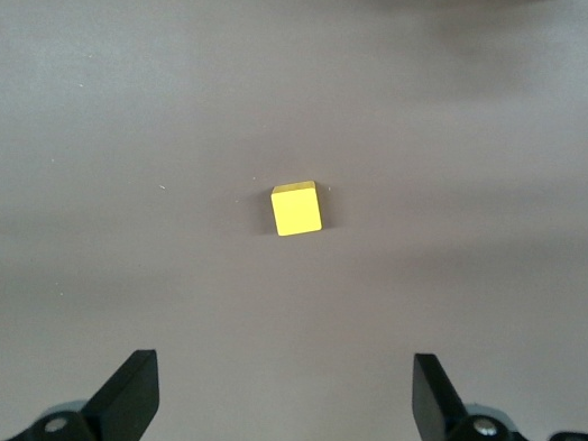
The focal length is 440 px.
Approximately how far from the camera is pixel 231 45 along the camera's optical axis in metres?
0.48

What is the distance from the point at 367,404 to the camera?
60.6 centimetres

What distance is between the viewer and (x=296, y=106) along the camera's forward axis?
1.642 ft

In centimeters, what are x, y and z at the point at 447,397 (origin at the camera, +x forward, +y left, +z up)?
(11.7, -4.2, -4.8)

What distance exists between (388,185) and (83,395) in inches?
19.54

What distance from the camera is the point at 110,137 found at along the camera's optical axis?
1.691 feet

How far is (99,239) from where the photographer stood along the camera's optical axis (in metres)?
0.55

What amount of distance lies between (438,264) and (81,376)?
0.50m

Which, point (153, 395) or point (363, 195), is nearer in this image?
point (153, 395)

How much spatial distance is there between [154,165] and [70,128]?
4.09 inches

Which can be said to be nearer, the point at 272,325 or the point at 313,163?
the point at 313,163

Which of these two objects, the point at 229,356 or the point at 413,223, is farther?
the point at 229,356

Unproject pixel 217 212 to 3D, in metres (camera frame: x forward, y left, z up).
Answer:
(0.537, 0.093, 0.010)

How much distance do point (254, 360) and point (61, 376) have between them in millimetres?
260

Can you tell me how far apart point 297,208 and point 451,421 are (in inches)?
14.79

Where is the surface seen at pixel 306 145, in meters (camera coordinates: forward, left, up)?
(0.512, -0.016, 0.089)

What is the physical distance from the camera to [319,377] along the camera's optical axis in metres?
0.60

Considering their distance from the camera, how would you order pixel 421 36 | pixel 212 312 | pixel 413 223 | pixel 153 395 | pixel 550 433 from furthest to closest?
pixel 550 433
pixel 212 312
pixel 413 223
pixel 421 36
pixel 153 395

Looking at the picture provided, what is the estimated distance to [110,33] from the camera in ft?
1.59

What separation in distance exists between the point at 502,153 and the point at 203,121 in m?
0.36

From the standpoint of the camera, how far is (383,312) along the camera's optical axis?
1.861 feet

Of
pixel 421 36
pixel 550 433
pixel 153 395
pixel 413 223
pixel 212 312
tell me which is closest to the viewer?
pixel 153 395

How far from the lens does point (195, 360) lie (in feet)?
1.94
